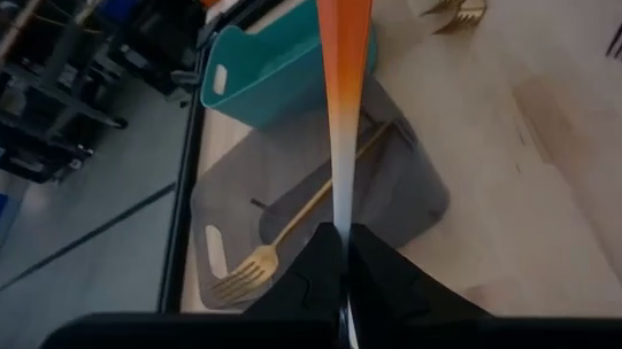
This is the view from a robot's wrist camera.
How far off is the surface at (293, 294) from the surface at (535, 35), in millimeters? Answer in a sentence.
The surface at (293, 294) lies at a distance from the surface at (535, 35) of about 320 mm.
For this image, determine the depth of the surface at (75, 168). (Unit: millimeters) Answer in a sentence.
The surface at (75, 168) appears at a camera distance of 3695 mm.
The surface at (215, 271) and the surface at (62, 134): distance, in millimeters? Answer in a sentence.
A straight line from the surface at (215, 271) to the surface at (62, 134) would be 4013 mm long.
